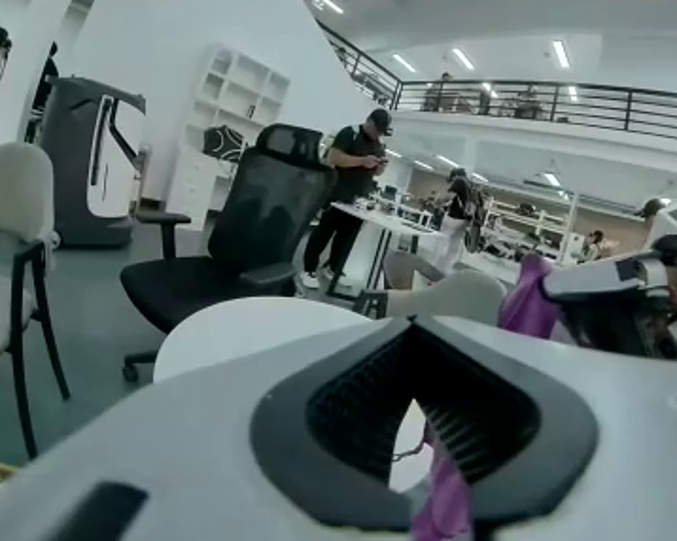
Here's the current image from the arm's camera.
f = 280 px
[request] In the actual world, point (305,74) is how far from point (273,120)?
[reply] 0.73 m
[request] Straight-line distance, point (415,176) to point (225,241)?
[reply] 5.69 m
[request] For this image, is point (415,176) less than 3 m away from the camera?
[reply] no
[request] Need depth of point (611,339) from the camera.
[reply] 0.15 m
